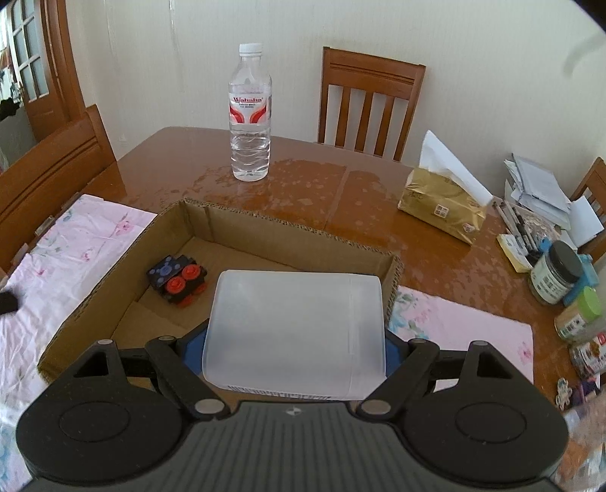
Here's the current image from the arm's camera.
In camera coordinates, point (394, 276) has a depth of 238 millimetres.
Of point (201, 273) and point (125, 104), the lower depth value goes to point (201, 273).
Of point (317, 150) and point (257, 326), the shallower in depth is point (257, 326).
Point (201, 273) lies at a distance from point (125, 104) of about 1681 millimetres.
